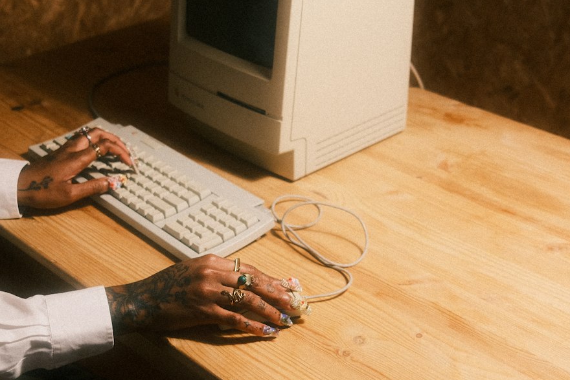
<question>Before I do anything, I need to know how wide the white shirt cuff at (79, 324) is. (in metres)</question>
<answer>0.07</answer>
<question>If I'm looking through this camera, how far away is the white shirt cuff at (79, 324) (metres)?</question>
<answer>1.29</answer>
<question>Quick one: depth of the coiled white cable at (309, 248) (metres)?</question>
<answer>1.41</answer>
